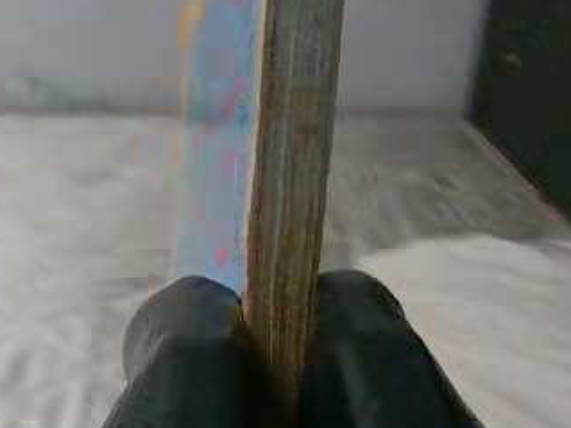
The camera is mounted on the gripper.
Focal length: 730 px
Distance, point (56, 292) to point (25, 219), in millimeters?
Approximately 204 mm.
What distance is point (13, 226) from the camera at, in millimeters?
Close to 968 mm.
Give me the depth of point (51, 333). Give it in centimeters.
Approximately 75.5 cm.
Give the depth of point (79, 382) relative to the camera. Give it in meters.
Around 0.690 m.
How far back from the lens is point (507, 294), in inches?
Roughly 24.8 in.
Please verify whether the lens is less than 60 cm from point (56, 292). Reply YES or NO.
NO.
